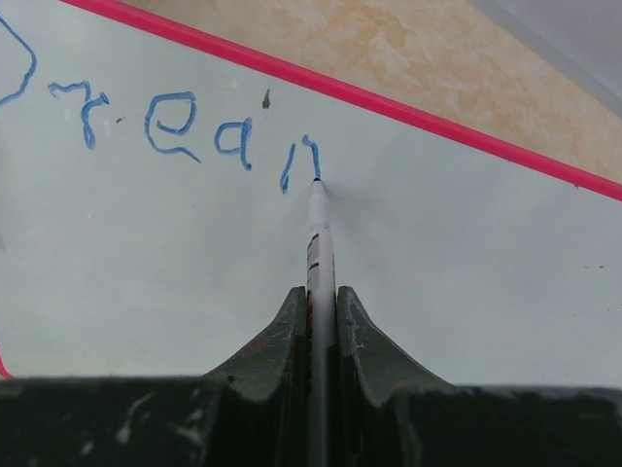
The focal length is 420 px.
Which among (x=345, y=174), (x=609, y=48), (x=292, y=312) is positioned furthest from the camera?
(x=609, y=48)

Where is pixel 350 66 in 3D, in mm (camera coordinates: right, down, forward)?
(39, -164, 413)

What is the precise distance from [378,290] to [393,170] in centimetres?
7.1

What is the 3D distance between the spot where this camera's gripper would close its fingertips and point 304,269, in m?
0.066

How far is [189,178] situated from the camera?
0.189 m

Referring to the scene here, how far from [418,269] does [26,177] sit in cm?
18.8

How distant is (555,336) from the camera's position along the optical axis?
0.744 feet

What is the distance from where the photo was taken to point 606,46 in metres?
0.411

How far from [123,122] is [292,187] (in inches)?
2.86

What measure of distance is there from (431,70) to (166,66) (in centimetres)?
33.1

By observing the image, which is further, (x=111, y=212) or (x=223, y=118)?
(x=111, y=212)

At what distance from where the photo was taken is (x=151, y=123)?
173mm

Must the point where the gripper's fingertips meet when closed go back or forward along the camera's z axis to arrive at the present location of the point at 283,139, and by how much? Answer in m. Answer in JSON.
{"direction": "forward", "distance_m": 0.022}

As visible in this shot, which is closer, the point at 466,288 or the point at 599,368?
the point at 466,288

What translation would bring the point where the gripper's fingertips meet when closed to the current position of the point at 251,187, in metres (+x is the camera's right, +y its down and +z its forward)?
(-0.032, -0.042, 0.039)

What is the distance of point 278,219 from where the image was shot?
19.7 cm

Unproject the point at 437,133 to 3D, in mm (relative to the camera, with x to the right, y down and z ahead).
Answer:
(50, -39, 162)

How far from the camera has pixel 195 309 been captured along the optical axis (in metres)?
0.246

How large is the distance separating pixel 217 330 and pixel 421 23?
362 millimetres

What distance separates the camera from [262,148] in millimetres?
174

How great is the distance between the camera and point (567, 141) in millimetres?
423

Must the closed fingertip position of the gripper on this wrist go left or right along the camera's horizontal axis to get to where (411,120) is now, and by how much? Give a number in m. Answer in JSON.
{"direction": "right", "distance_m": 0.033}

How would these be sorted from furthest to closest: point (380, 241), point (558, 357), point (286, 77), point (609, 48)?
point (609, 48), point (558, 357), point (380, 241), point (286, 77)

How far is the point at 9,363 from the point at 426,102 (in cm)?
41.1

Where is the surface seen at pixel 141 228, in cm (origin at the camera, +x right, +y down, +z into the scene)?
(-8.2, -0.3, 21.0)

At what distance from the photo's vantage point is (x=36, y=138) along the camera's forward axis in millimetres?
184

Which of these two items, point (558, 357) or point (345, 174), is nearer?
point (345, 174)
